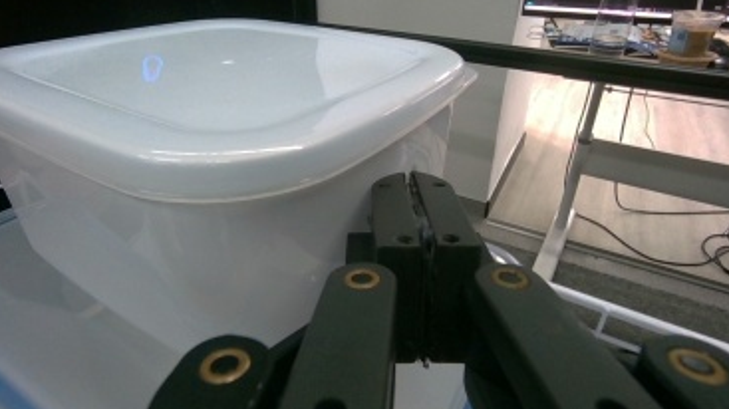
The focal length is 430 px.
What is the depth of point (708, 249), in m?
1.556
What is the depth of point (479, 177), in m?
1.659
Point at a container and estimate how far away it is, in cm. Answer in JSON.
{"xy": [698, 24], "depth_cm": 89.1}
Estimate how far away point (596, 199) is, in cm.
181.0
